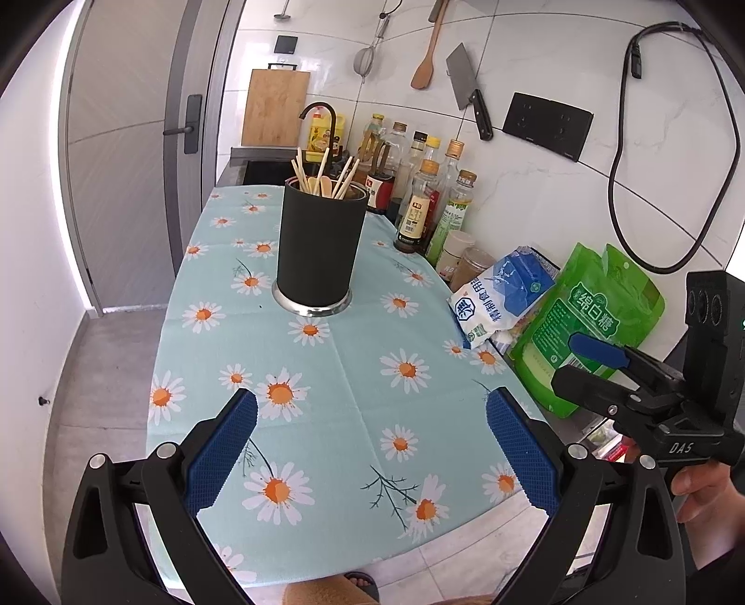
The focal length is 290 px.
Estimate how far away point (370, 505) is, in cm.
21.4
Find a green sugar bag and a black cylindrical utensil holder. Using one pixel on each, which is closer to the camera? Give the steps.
Green sugar bag: pixel (586, 326), depth ≈ 30.1 cm
Black cylindrical utensil holder: pixel (319, 246), depth ≈ 33.1 cm
Comparison: 30.1 < 33.1
Answer: green sugar bag
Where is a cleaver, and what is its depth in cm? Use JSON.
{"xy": [470, 90], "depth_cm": 45.2}
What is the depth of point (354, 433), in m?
0.269
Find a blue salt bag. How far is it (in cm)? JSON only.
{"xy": [502, 298], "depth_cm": 41.4}
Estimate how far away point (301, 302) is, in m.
0.382
